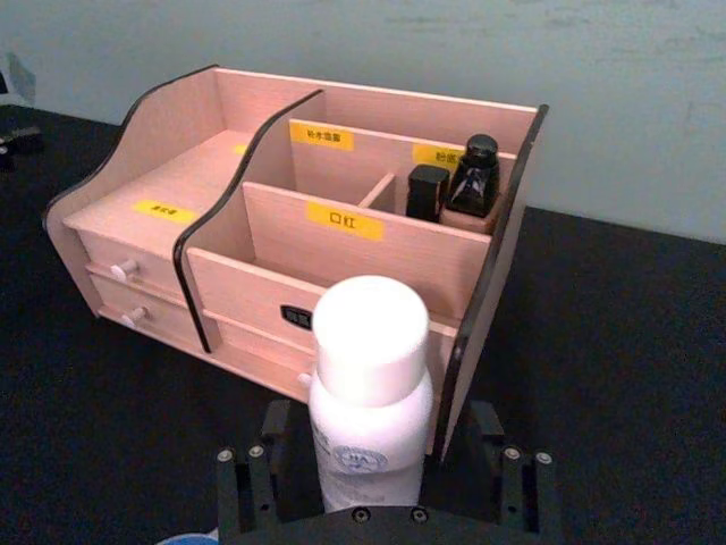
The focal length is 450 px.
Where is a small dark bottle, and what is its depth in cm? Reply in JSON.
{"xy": [474, 182], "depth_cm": 23.8}
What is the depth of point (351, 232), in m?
0.27
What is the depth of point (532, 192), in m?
0.45
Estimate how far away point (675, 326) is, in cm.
32.3
